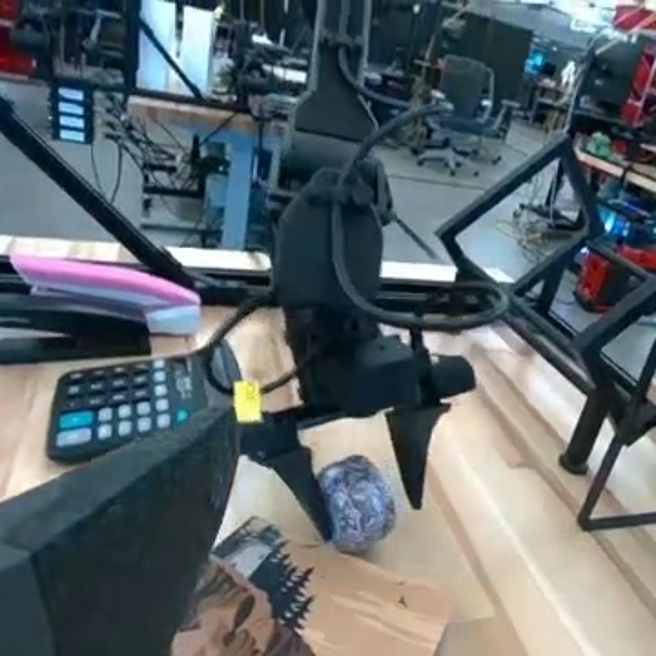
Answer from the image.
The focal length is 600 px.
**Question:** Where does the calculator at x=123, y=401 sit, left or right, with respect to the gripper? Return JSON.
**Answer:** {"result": "left"}

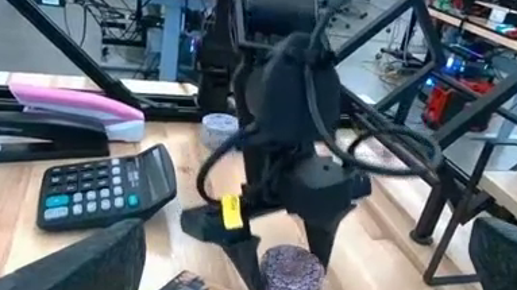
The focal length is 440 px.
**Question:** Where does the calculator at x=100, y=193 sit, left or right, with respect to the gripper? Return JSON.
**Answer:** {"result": "left"}

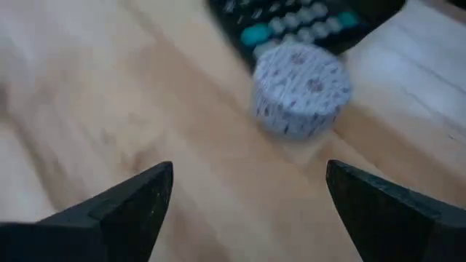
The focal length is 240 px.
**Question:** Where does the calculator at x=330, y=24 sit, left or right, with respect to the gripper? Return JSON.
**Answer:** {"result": "right"}

